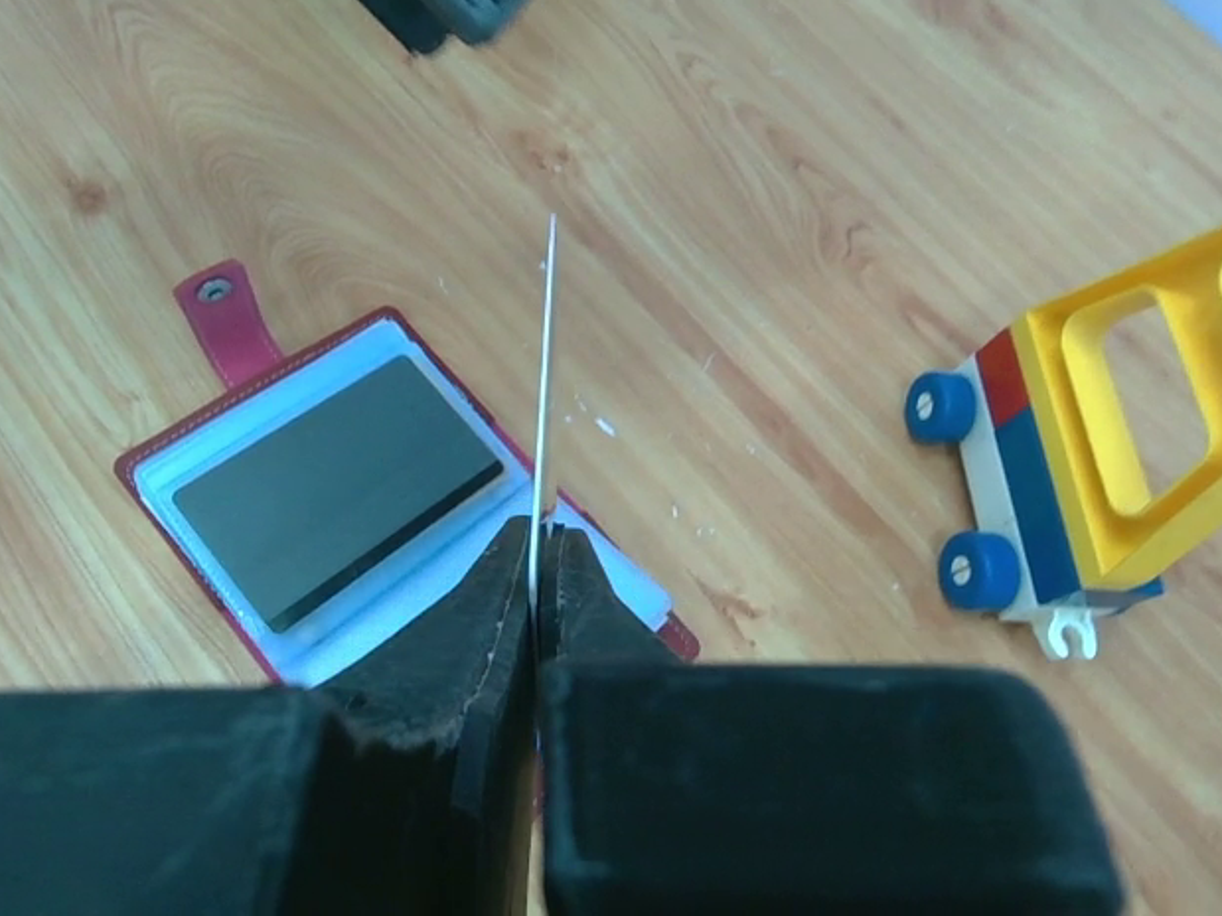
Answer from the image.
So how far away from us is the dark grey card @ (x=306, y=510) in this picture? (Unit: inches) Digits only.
9.9
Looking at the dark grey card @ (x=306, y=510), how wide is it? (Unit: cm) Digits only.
5.3
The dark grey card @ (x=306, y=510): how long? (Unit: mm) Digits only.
84
